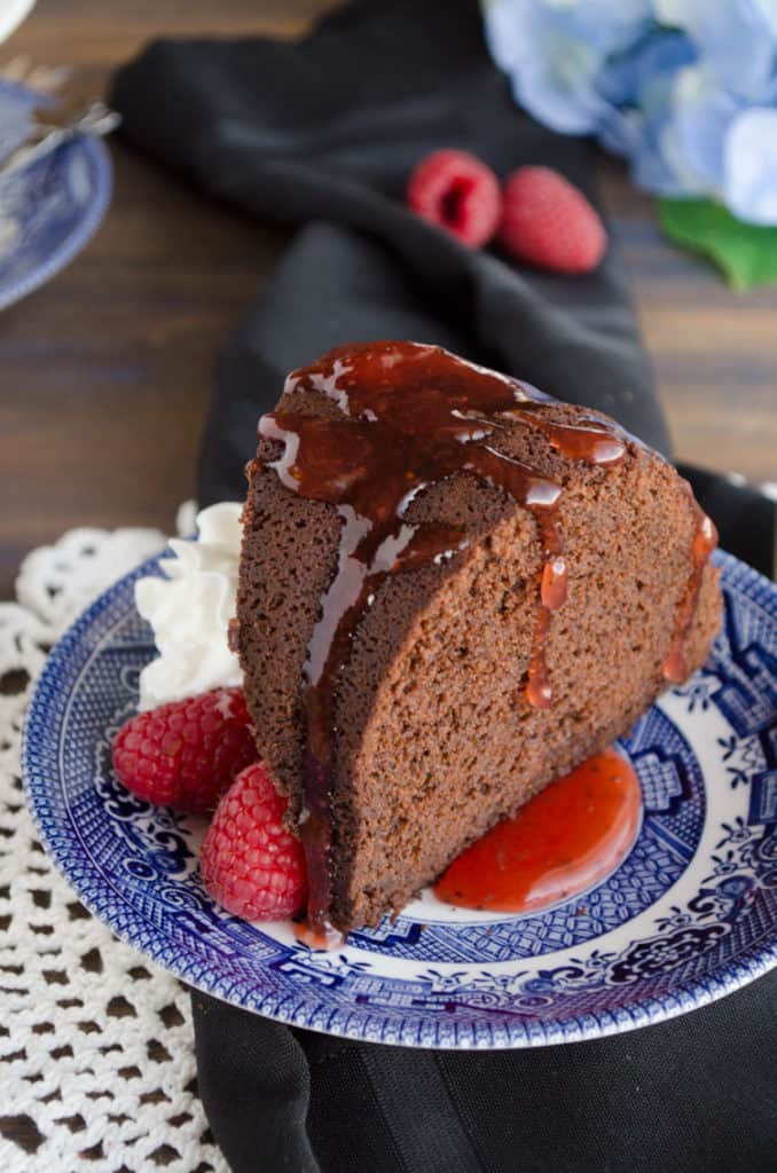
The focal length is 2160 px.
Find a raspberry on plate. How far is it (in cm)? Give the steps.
Position in the image: (253, 852)
Edge pixels: (243, 771), (263, 920)
Span in the image = sqrt((263 - 243)**2 + (920 - 771)**2) = 150 px
True span ~ 2.5 cm
Distance from the camera = focal length * true span / span in the image = 2160 * 2.5 / 150 = 36.0 cm
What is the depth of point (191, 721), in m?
0.388
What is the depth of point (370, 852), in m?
0.368
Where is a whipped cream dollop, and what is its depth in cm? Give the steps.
Position in the image: (194, 613)
Edge pixels: (173, 699), (217, 504)
Span in the image = sqrt((217 - 173)**2 + (699 - 504)**2) = 200 px
True span ~ 3.8 cm
Distance from the camera = focal length * true span / span in the image = 2160 * 3.8 / 200 = 41.0 cm
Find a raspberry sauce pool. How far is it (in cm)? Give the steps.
Position in the image: (550, 841)
Edge pixels: (456, 905), (637, 785)
Span in the image = sqrt((637 - 456)**2 + (905 - 785)**2) = 217 px
True span ~ 3.9 cm
Distance from the camera = focal length * true span / span in the image = 2160 * 3.9 / 217 = 38.8 cm
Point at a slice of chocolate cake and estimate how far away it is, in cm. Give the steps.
Position in the image: (449, 604)
Edge pixels: (332, 919), (530, 388)
Span in the image = sqrt((530 - 332)**2 + (919 - 388)**2) = 567 px
True span ~ 9.6 cm
Distance from the camera = focal length * true span / span in the image = 2160 * 9.6 / 567 = 36.6 cm
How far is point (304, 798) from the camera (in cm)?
36.8
